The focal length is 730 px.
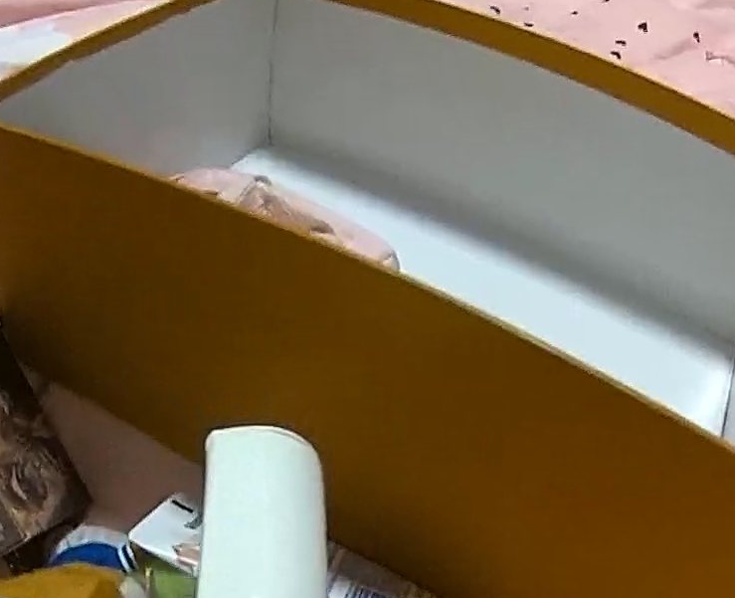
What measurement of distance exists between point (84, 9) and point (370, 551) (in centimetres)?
46.2

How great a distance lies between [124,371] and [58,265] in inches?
1.78

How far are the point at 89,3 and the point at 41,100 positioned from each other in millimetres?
313

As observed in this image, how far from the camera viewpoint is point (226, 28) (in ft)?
1.14

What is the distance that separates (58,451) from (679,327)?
0.30 metres

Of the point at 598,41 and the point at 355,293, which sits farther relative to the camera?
the point at 598,41

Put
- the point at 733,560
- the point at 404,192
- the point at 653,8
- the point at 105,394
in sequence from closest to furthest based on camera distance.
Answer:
the point at 733,560 < the point at 105,394 < the point at 404,192 < the point at 653,8

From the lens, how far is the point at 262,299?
0.20m

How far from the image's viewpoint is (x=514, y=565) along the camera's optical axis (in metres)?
0.21

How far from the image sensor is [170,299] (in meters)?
0.22

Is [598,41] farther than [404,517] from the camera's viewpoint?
Yes

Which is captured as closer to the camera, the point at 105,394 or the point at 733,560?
the point at 733,560

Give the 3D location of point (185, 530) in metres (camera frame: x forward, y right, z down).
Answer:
(0.214, -0.055, 0.070)

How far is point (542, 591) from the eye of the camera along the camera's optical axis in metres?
0.21

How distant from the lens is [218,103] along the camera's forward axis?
372 mm

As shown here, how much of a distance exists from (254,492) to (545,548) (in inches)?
4.10

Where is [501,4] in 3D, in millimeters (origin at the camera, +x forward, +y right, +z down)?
(608, 120, -259)

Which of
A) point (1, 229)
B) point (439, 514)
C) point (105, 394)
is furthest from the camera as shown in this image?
point (105, 394)

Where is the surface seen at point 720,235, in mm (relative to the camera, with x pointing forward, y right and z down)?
(336, 172, -38)

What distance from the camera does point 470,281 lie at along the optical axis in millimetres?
366

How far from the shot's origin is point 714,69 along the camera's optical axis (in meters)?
0.54

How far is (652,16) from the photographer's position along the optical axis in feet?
2.13

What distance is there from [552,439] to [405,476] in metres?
0.05
